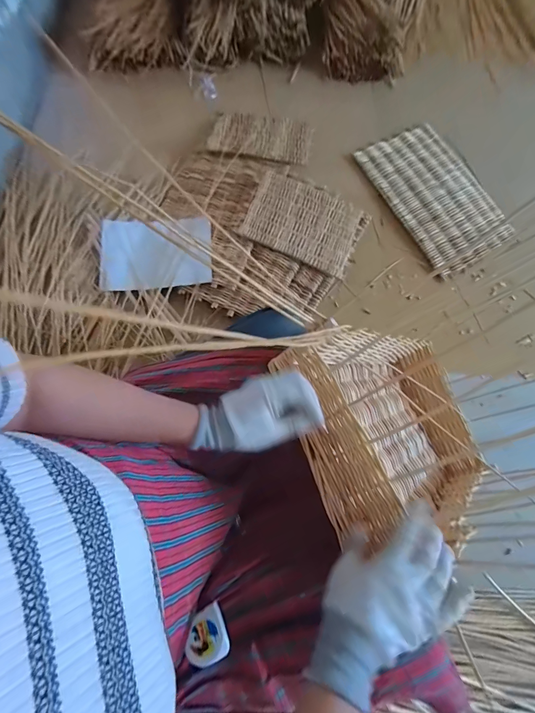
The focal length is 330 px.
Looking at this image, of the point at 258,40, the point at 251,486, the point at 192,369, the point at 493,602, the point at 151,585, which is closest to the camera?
the point at 151,585

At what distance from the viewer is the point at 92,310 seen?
0.917m

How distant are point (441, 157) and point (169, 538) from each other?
1.339 m

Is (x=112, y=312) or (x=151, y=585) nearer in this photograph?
(x=151, y=585)

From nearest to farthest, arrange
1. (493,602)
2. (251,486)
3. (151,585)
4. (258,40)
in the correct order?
(151,585) → (251,486) → (493,602) → (258,40)

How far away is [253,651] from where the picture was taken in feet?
1.290

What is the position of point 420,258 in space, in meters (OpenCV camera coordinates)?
(0.482, -0.308, 1.042)

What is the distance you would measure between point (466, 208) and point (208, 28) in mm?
1032

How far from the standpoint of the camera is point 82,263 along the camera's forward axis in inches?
36.77

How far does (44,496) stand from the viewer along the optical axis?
199 mm

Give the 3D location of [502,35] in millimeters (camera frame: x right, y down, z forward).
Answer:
(1003, -1375, 1414)

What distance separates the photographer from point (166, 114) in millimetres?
1248

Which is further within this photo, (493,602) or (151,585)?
(493,602)

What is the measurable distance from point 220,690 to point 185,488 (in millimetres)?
230

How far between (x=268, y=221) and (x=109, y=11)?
0.892 meters

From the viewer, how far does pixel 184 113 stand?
49.43 inches

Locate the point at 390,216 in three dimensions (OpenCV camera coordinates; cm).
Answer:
(40.2, -45.9, 108.4)

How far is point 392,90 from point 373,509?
1459 millimetres

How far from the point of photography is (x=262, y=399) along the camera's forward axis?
39.7 cm

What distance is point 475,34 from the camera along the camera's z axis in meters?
1.381

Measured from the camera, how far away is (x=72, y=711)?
16.8 centimetres

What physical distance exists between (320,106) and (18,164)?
108.2 cm

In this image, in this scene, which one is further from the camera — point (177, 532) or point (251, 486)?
point (251, 486)
